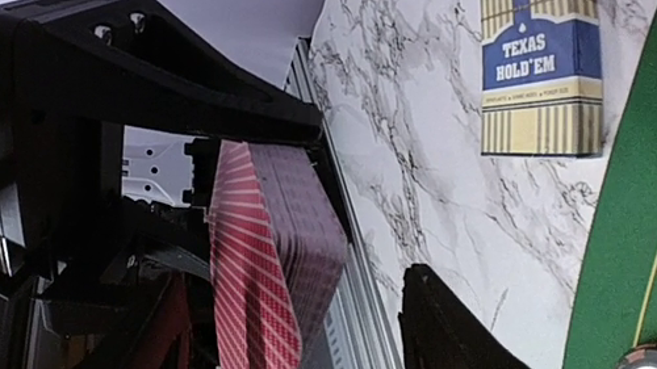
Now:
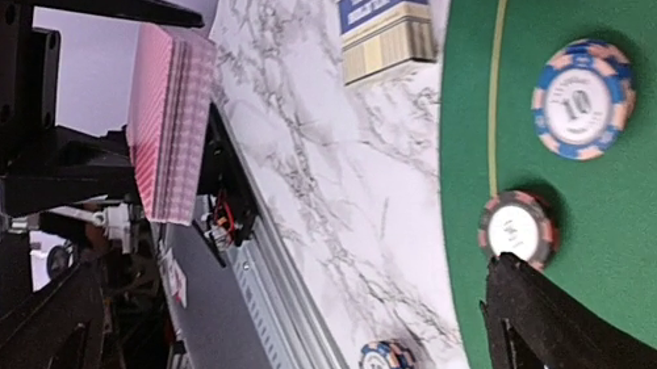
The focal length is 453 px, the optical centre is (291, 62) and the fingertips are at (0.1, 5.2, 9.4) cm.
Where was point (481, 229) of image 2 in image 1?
out of view
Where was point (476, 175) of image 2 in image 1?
[621, 309]
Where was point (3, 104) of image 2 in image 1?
[39, 220]
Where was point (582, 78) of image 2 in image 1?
out of view
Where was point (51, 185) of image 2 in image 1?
[108, 315]
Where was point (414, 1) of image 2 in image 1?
[587, 76]
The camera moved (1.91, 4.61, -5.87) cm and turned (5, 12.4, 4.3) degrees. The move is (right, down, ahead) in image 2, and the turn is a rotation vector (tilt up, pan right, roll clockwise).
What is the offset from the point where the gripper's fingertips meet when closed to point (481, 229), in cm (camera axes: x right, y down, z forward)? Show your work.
In image 1: out of view, so can't triangulate
Estimated depth ≈ 18.6 cm
Right of the camera ≈ 8.7 cm
Down from the camera ≈ 7.7 cm
From the fingertips = (right, down, depth) - fingertips = (8.7, 7.7, 18.6) - (0.1, 5.2, 9.4) = (8.6, 2.5, 9.2) cm
Is that point where the fingertips would close? no
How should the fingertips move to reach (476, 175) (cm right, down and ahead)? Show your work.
In image 1: (621, 309)
Lens distortion: too large to triangulate
Estimated depth ≈ 20.7 cm
Right of the camera ≈ 9.2 cm
Down from the camera ≈ 5.6 cm
From the fingertips = (right, down, depth) - fingertips = (9.2, 5.6, 20.7) - (0.1, 5.2, 9.4) = (9.1, 0.4, 11.3) cm
Is that point where the fingertips would close? no
